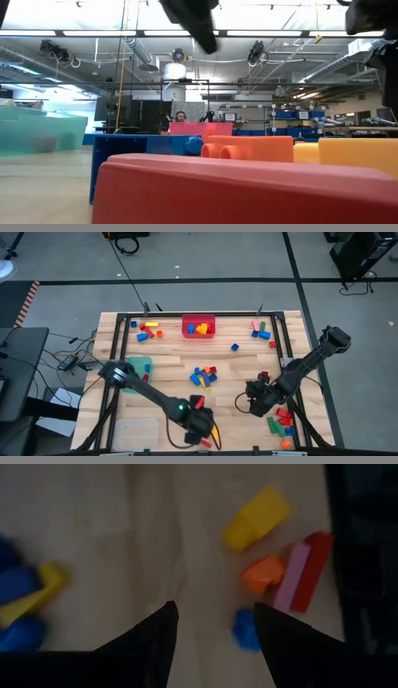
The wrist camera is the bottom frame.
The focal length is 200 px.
| the small blue block at (247,628) in-plane gripper correction (centimetres; use signs: + is left and up) | (-3, -5) |
| TCP line-up move for the yellow block at (256,518) (centimetres; count left and up as positive) | (-4, +4) |
| the pink-and-red bar at (303,573) offset from gripper (L/R) (centimetres; count left as positive) | -8 |
| TCP lateral offset to the orange block at (263,573) (centimetres; count left as positive) | -5 |
| forward distance from fingertips along the gripper's pointing direction to the pink-and-red bar at (303,573) (centimetres) | 8 |
